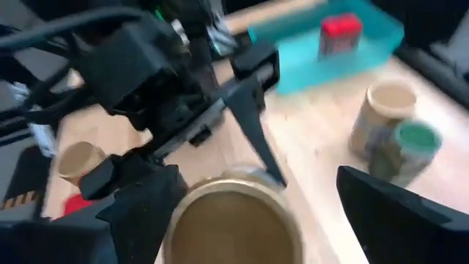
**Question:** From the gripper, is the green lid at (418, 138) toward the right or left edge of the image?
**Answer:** Right

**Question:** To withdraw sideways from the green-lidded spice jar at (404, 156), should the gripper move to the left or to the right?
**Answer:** Left

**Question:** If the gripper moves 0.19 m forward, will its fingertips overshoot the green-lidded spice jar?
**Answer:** Yes

